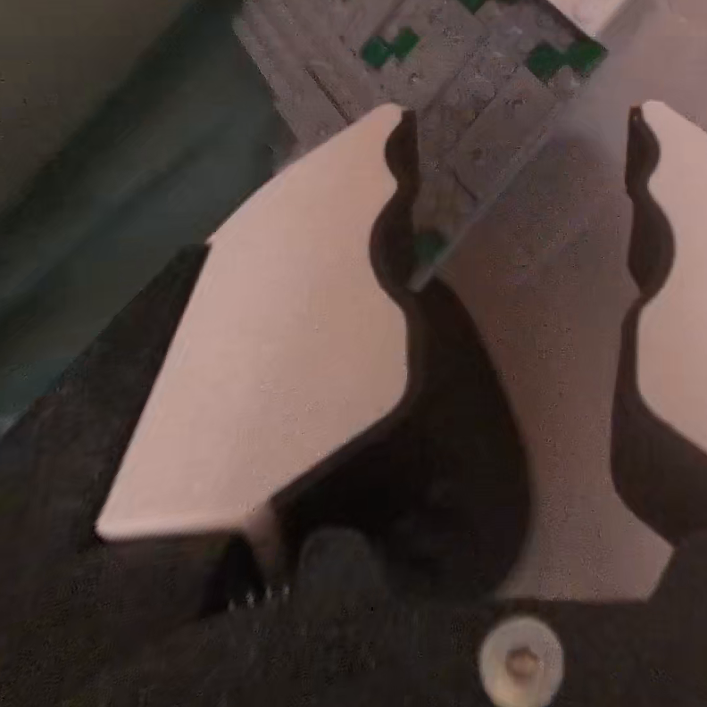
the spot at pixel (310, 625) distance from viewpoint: 2.4 in
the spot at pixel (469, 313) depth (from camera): 10.4 in
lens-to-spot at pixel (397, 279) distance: 4.0 in
